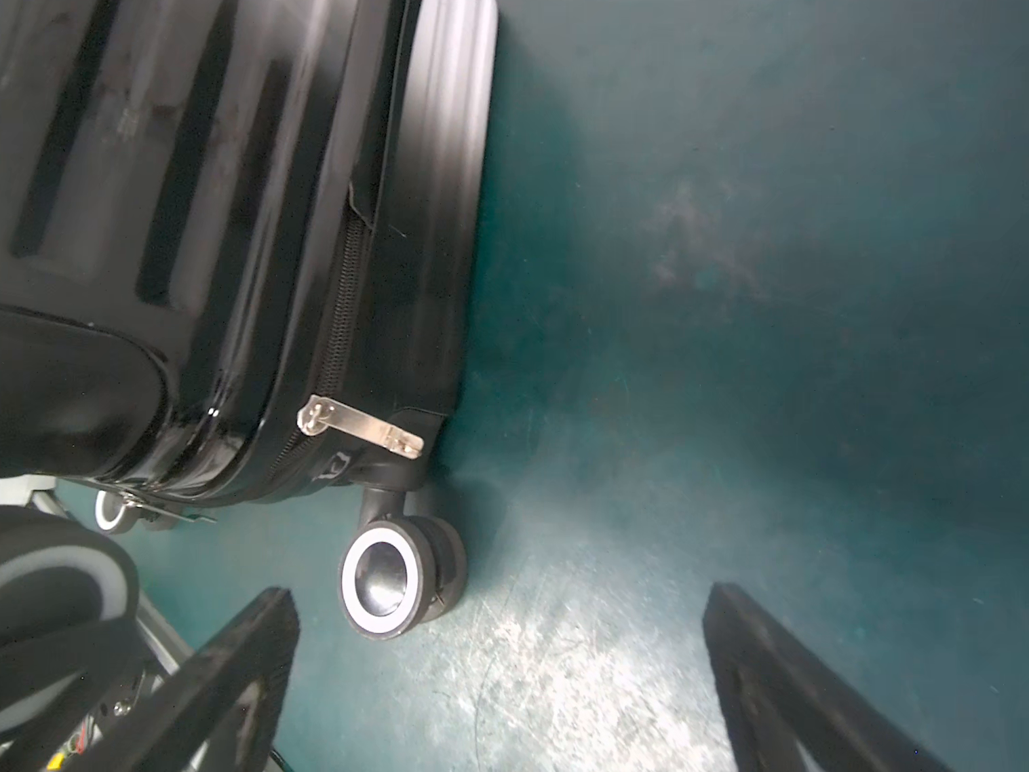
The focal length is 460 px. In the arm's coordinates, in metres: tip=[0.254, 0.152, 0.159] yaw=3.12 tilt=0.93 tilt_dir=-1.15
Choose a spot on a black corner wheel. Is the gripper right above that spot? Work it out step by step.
Black corner wheel: pixel (384, 580)
Going straight down, the gripper lands at: (650, 576)
Offset right in the picture ~ -0.119 m
Offset up in the picture ~ -0.004 m
Picture right, in the arm's axes = (cos(yaw), sin(yaw)) = (cos(3.12), sin(3.12)) = (-1.000, 0.022)
Picture up, in the arm's axes = (-sin(yaw), cos(yaw)) = (-0.022, -1.000)
Move = offset right * picture right + offset up * picture up = -0.119 * (-1.000, 0.022) + (-0.004) * (-0.022, -1.000) = (0.119, 0.001) m
New position = tip + move = (0.254, 0.152) + (0.119, 0.001) = (0.373, 0.153) m
Distance to move = sqrt(0.119**2 + 0.001**2) = 0.119 m
Lined up (within 0.02 m)? 0.119 >= 0.02, so no
